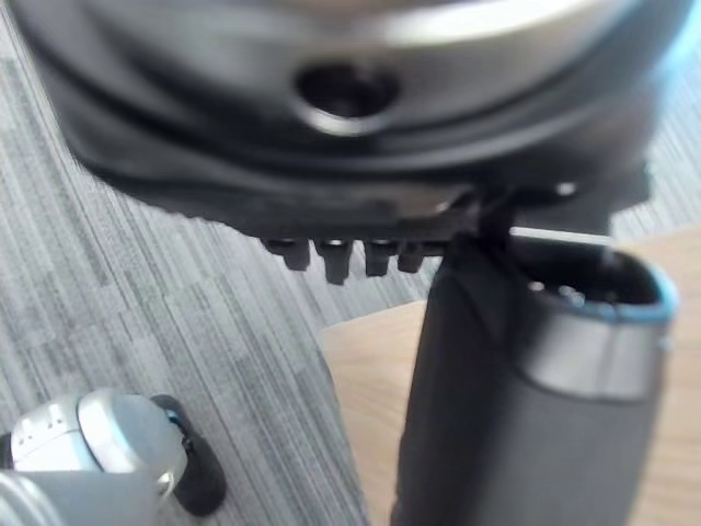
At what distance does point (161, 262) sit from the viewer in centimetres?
52.4

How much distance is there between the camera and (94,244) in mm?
496

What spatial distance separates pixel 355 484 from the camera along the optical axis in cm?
57.0

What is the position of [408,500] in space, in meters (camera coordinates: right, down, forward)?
(0.010, 0.049, 0.075)

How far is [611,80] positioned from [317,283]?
1.946ft

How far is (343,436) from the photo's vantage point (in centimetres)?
58.1

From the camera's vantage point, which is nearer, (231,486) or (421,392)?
(421,392)

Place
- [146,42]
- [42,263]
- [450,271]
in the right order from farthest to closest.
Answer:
[42,263] > [450,271] > [146,42]

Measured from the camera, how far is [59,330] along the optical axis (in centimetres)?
46.3

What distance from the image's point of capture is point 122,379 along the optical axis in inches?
18.82

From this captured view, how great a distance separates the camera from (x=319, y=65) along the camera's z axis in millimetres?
40

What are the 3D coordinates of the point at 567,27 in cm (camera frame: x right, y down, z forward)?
(2.4, -3.1, 3.8)

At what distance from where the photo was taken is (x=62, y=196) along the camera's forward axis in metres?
0.491

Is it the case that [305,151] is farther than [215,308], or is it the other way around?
[215,308]

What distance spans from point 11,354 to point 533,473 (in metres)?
0.645

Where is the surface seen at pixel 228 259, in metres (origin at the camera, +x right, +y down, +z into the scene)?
(-0.238, -0.046, 0.565)

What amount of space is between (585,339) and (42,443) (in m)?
0.384

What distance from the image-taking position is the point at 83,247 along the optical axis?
0.490 m

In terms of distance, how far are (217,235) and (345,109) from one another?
58.4cm

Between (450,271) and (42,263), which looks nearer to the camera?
(450,271)

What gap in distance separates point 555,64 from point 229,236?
59.8cm

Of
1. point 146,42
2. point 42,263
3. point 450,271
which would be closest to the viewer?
point 146,42
